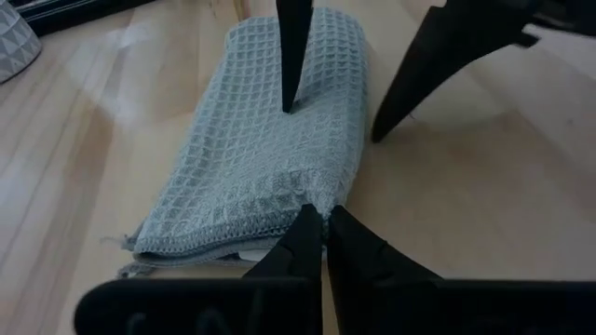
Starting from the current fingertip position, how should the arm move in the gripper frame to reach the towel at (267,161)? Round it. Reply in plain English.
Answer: 3 cm to the left, 1 cm up and 4 cm forward from the fingertips.
